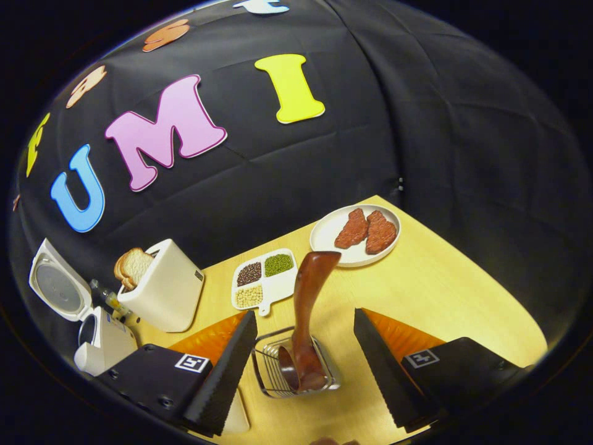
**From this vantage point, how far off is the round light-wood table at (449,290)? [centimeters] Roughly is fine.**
Looks like 23 centimeters.

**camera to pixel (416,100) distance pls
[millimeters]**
484 millimeters or so.

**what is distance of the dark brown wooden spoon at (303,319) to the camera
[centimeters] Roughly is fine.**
The dark brown wooden spoon at (303,319) sits about 16 centimeters away.

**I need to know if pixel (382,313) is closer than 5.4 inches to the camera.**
No

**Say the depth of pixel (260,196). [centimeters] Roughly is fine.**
I'd estimate 61 centimeters.

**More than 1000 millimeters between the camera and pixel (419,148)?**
No

